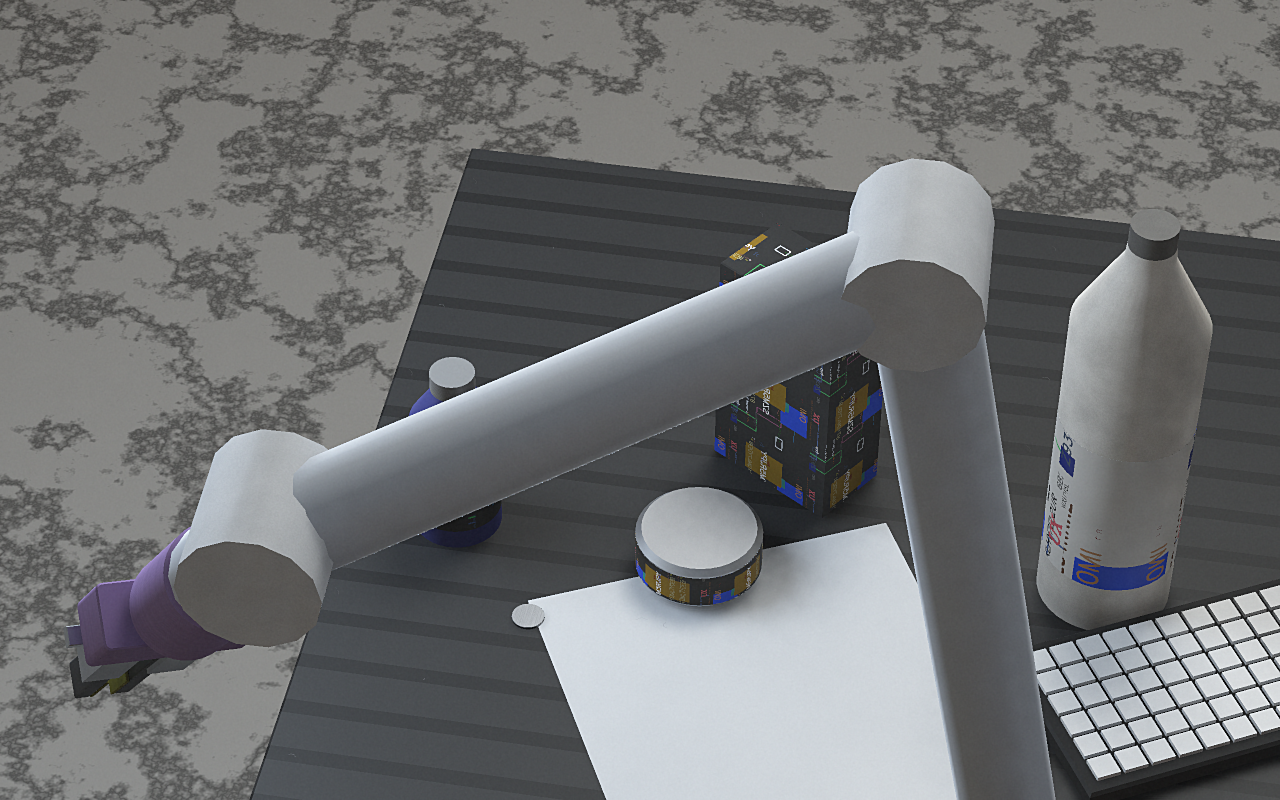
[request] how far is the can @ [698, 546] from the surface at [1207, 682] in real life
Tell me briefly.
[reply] They're about 0.34 metres apart.
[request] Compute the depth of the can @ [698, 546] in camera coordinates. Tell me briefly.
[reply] Maybe 2.17 metres.
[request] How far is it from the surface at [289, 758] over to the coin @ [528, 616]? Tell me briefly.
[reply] approx 0.19 metres
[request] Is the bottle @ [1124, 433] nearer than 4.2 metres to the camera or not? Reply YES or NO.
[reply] YES
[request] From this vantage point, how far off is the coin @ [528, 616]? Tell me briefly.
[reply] Estimated at 2.17 metres.
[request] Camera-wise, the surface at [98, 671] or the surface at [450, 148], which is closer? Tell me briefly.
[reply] Pretty sure it's the surface at [98, 671].
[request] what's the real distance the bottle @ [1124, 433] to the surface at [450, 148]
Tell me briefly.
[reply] They're about 2.04 metres apart.
